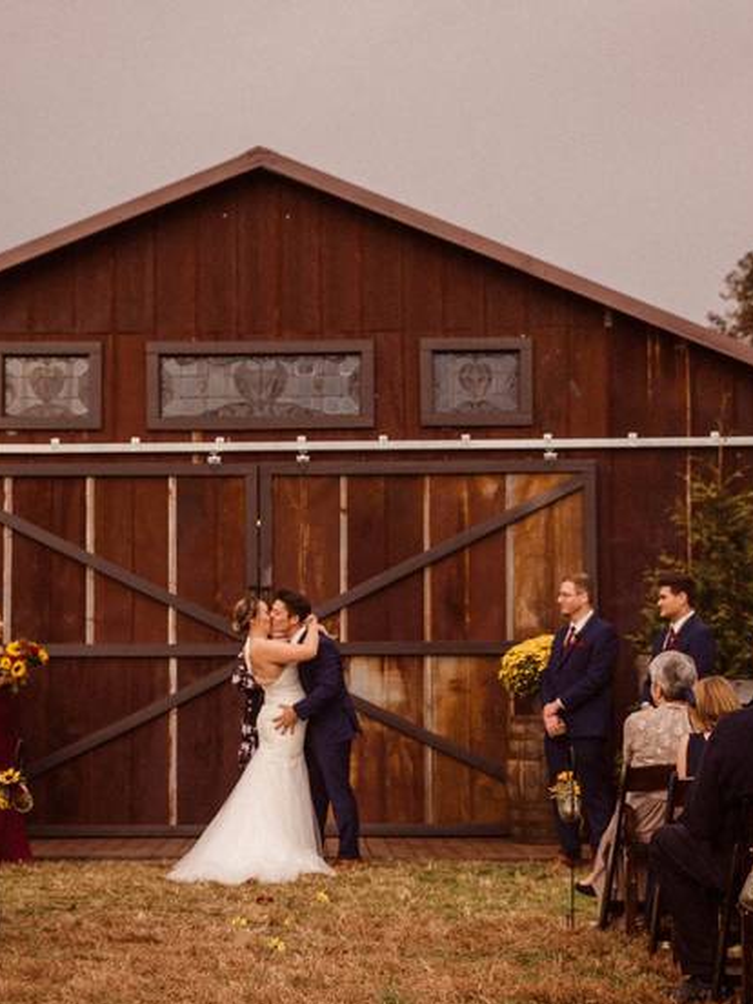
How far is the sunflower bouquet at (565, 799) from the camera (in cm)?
877.3
